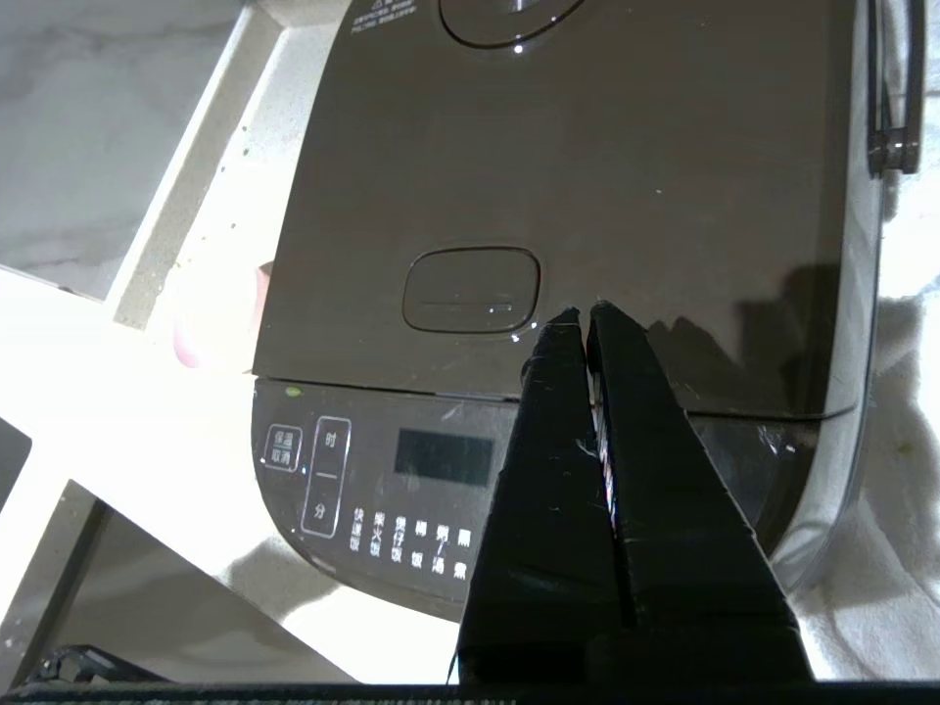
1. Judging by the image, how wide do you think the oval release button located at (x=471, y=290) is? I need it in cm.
Approximately 3.4 cm.
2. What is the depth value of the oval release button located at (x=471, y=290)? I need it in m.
Approximately 0.233 m.
